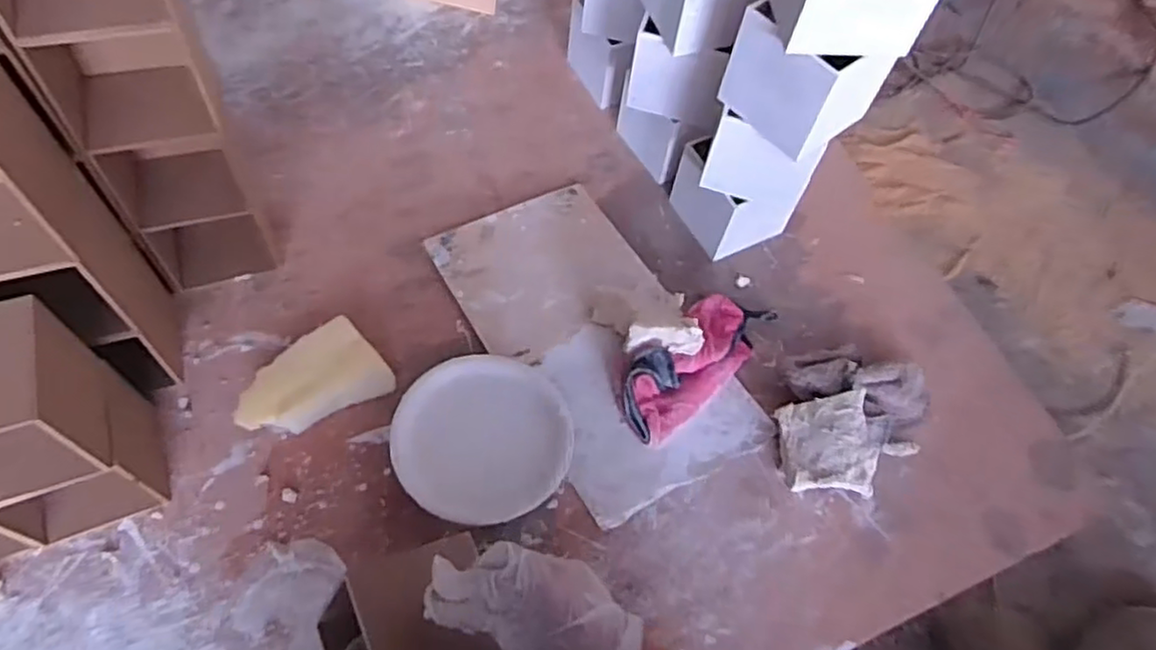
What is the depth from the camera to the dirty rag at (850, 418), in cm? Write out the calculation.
Edge pixels: (773, 413), (924, 413)
Physical span parallel to the image plane ≈ 16.6 cm
Span in pixels = 924 - 773 = 151 px
Focal length ≈ 690 px
Distance = focal length × physical span / span in pixels = 690 × 16.6 / 151 = 75.9 cm
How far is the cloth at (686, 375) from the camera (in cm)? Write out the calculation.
Edge pixels: (628, 422), (744, 311)
Physical span parallel to the image plane ≈ 18.2 cm
Span in pixels = √((744 - 628)² + (422 - 311)²) = 161 px
Distance = focal length × physical span / span in pixels = 690 × 18.2 / 161 = 78.0 cm
